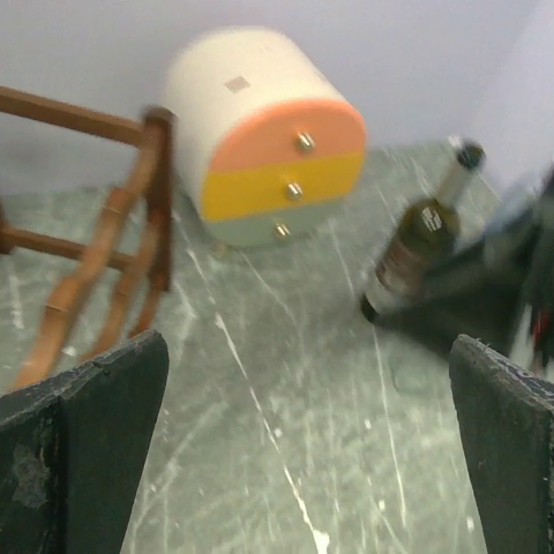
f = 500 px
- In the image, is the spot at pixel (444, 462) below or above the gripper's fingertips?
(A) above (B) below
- (B)
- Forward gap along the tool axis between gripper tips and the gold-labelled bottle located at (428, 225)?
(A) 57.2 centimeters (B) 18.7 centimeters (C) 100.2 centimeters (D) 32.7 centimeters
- (D)
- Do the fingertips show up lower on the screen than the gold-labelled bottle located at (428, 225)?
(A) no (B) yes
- (B)
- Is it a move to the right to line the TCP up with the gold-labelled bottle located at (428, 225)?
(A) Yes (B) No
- (A)
